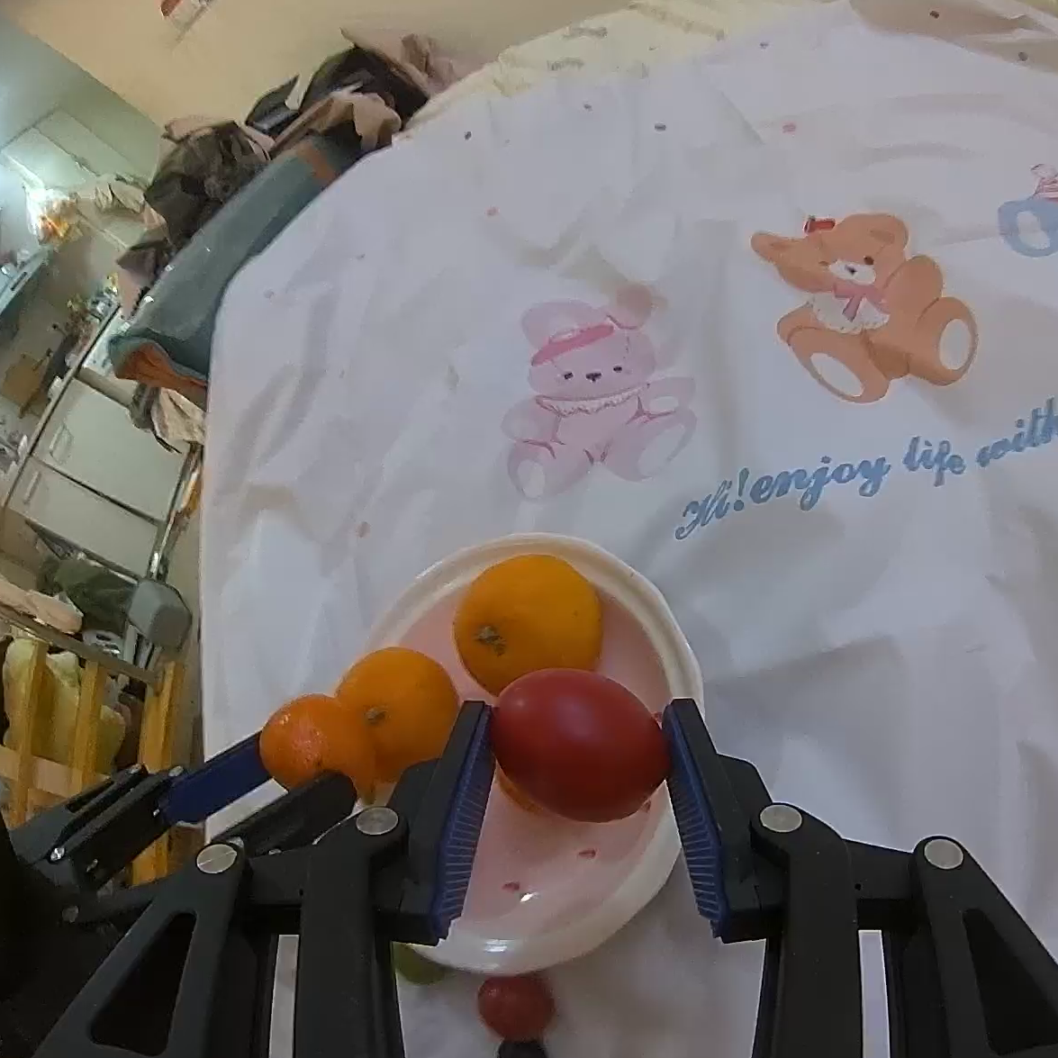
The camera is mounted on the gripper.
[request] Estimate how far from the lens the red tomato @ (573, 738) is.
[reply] The camera is 10 cm from the red tomato @ (573, 738).
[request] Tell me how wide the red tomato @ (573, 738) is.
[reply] Close to 4 cm.
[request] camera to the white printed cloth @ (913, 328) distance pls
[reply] 21 cm from the camera.
